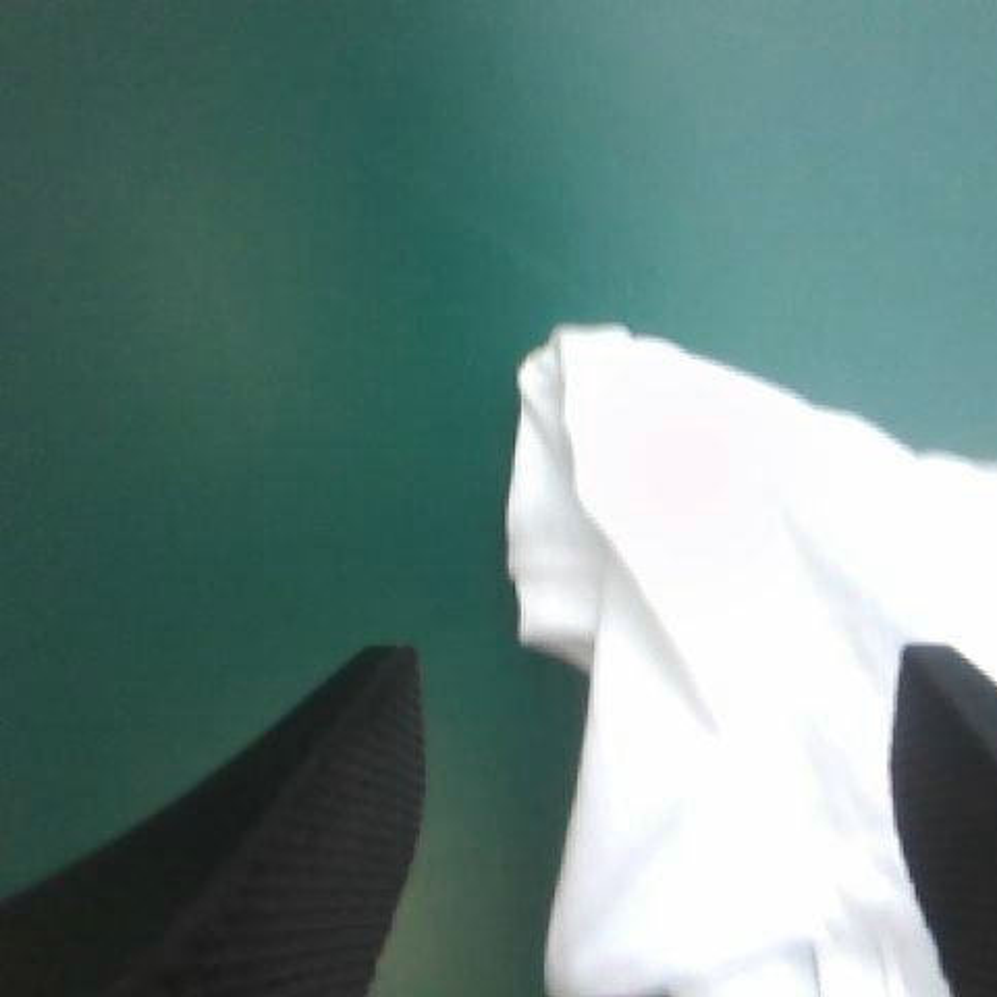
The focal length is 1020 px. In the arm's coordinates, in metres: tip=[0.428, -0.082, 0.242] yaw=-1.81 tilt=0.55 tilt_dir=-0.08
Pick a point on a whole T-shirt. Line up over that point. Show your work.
Whole T-shirt: pixel (734, 551)
Spot straight below the gripper: (720, 670)
Gap right in the image ≈ 0.004 m
Gap up in the image ≈ 0.030 m
Image right, in the arm's axes = (cos(yaw), sin(yaw)) = (cos(-1.81), sin(-1.81)) = (-0.237, -0.972)
Image up, in the arm's axes = (-sin(yaw), cos(yaw)) = (0.972, -0.237)
Move = gap right × image right + gap up × image up = 0.004 × (-0.237, -0.972) + 0.030 × (0.972, -0.237) = (0.028, -0.011) m
Goal = tip + move = (0.428, -0.082) + (0.028, -0.011) = (0.456, -0.093) m
Distance to move = √(0.028² + (-0.011)²) = 0.030 m
Lined up before the move (within 0.02 m)? 0.030 ≥ 0.02, so no
